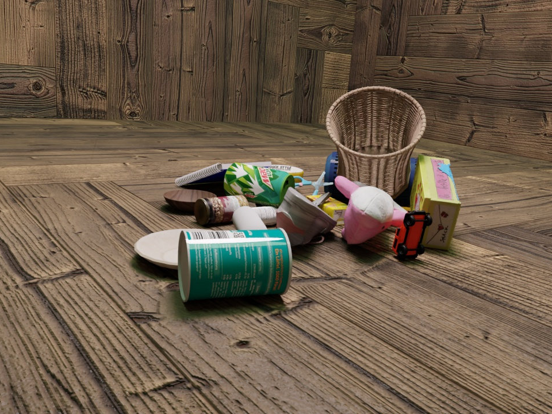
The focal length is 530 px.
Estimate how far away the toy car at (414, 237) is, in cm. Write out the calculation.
Endpoints: (417, 210), (404, 258)
Actual size ≈ 9.4 cm
Size in pixels = sqrt((417 - 404)^2 + (258 - 210)^2) = 50 px
Distance = focal length * actual size / size in pixels = 530 * 9.4 / 50 = 99.6 cm
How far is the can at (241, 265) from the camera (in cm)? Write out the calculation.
Endpoints: (177, 266), (291, 260)
Actual size ≈ 16.5 cm
Size in pixels = sqrt((291 - 177)^2 + (266 - 260)^2) = 114 px
Distance = focal length * actual size / size in pixels = 530 * 16.5 / 114 = 76.7 cm
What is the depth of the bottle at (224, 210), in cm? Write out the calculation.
Endpoints: (193, 211), (248, 205)
Actual size ≈ 11.8 cm
Size in pixels = sqrt((248 - 193)^2 + (211 - 205)^2) = 55 px
Distance = focal length * actual size / size in pixels = 530 * 11.8 / 55 = 113.7 cm
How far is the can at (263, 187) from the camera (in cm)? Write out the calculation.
Endpoints: (226, 170), (293, 187)
Actual size ≈ 15.6 cm
Size in pixels = sqrt((293 - 226)^2 + (187 - 170)^2) = 69 px
Distance = focal length * actual size / size in pixels = 530 * 15.6 / 69 = 119.8 cm
